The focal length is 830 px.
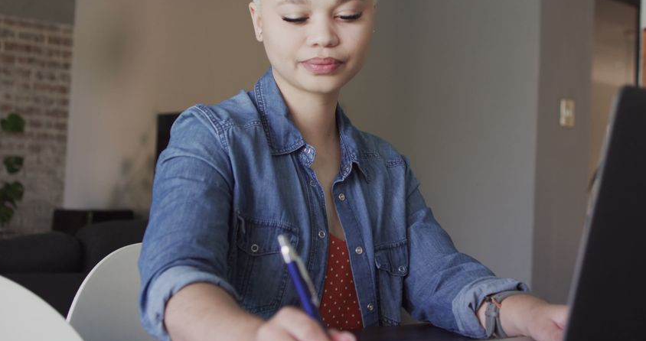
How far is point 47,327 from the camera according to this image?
3.43 ft

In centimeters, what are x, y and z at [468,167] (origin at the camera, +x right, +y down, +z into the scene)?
(80, -2, 461)

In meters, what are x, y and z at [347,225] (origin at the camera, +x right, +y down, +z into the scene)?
(0.04, 0.08, 1.21)

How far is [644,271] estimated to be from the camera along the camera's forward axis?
2.04ft

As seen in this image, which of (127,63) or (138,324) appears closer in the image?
(138,324)

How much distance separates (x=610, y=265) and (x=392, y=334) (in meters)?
0.48

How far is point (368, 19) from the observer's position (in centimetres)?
117

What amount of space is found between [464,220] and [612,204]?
13.3 ft

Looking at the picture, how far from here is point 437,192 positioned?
188 inches

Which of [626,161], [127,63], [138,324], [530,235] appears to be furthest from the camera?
[127,63]

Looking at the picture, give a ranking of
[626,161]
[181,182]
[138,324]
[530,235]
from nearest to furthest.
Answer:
[626,161] → [181,182] → [138,324] → [530,235]

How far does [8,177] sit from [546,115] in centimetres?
410

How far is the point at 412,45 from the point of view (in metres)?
5.01

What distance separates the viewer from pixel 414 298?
50.3 inches

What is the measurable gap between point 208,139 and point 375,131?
408 centimetres

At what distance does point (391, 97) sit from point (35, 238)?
3109 millimetres

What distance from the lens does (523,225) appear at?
4257mm

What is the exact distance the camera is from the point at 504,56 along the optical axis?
4.42 m

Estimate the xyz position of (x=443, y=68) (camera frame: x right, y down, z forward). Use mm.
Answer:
(697, -592, 4804)

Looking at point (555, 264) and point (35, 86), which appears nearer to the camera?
point (555, 264)

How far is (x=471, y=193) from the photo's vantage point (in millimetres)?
4574

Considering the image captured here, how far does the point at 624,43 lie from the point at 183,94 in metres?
3.82

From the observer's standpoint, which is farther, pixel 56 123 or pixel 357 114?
pixel 56 123
